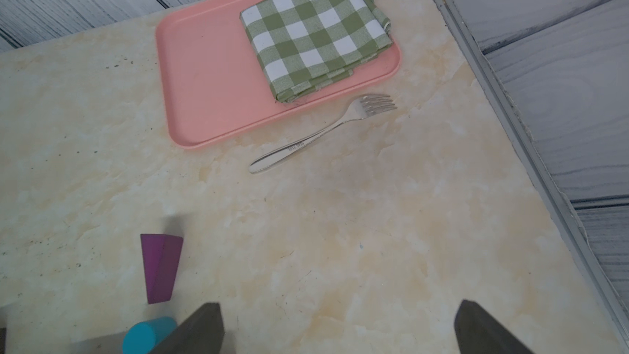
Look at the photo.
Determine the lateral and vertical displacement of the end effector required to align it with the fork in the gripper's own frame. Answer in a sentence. The alignment correction needed for the fork in the gripper's own frame is 3.2 cm right and 1.6 cm up.
